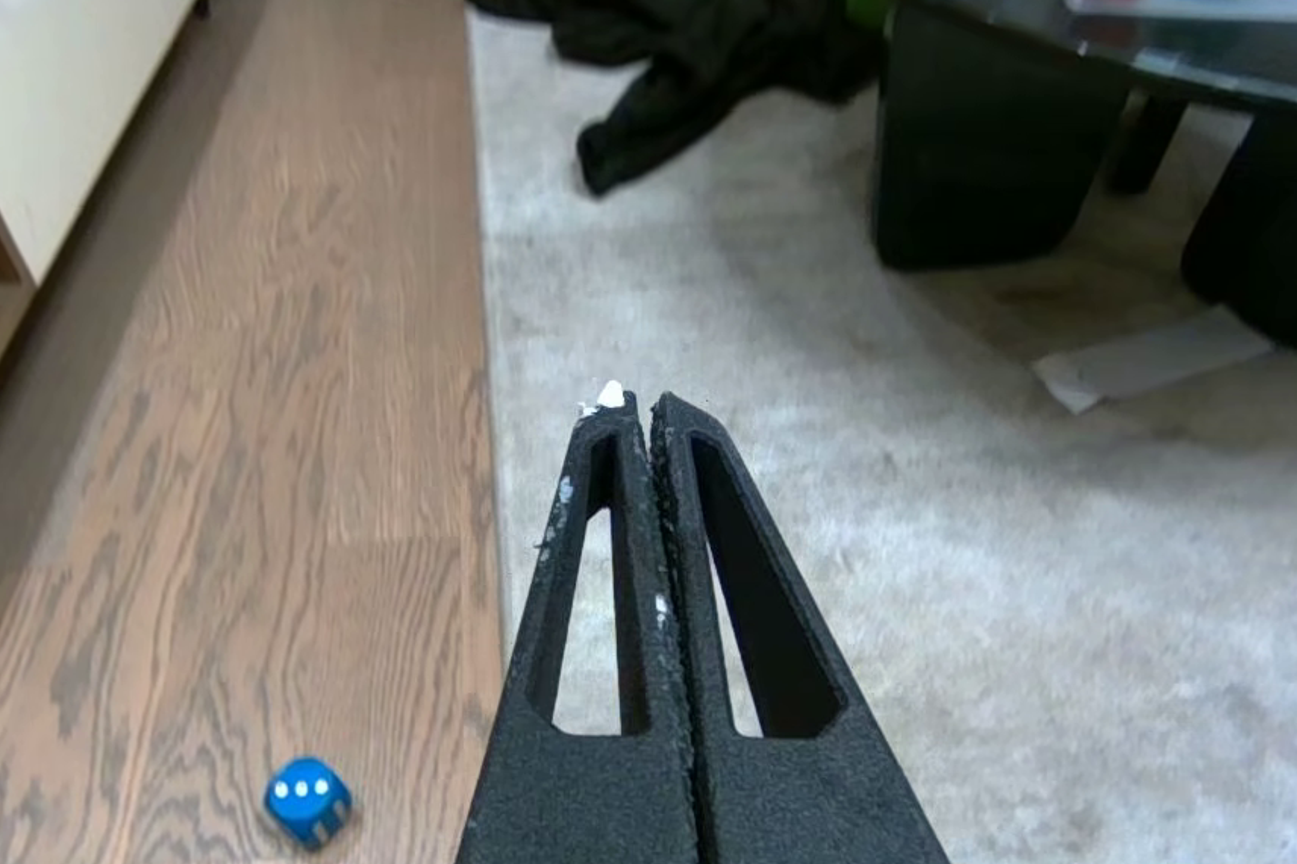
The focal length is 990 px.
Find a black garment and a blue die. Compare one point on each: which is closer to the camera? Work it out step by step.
Black garment: pixel (732, 40), depth ≈ 144.1 cm
Blue die: pixel (308, 801), depth ≈ 71.1 cm
Comparison: 71.1 < 144.1
Closer: blue die
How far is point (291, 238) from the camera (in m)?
1.263
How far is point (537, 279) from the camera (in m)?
1.189
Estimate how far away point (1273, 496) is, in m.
0.941
